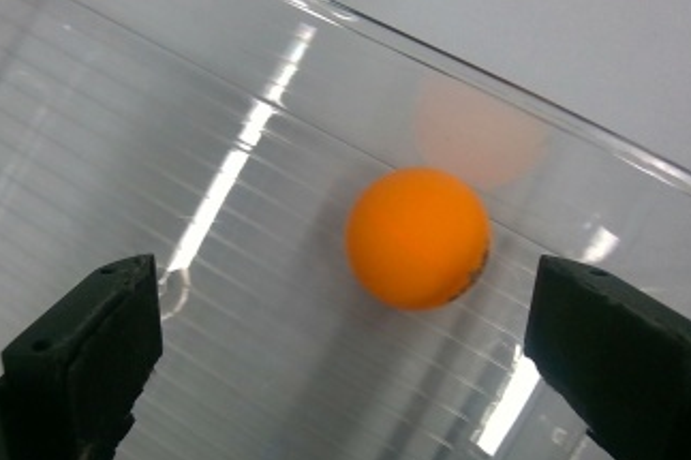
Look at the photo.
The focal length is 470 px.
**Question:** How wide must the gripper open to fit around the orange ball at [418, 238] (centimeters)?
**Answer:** Approx. 3.9 cm

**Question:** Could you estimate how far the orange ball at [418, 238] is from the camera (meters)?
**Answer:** Approx. 0.118 m

